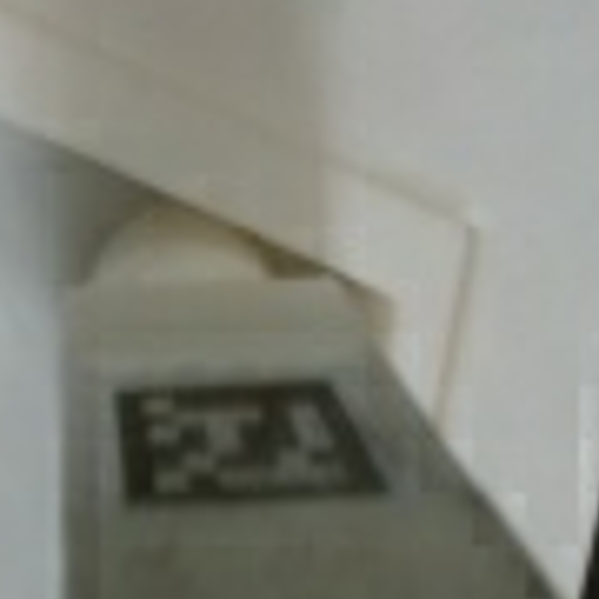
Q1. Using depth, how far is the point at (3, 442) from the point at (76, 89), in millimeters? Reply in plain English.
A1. The distance from the point at (3, 442) to the point at (76, 89) is 41 mm.

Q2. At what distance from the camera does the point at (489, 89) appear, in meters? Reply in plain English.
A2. The distance between the lens and the point at (489, 89) is 0.126 m.

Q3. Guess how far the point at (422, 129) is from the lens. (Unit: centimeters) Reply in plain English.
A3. In camera coordinates, the point at (422, 129) has a depth of 12.5 cm.

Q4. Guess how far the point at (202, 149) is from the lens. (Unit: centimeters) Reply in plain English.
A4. Along the camera's viewing axis, the point at (202, 149) is 12.0 cm out.

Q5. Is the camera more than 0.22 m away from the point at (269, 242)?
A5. no

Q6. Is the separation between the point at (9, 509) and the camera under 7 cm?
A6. no

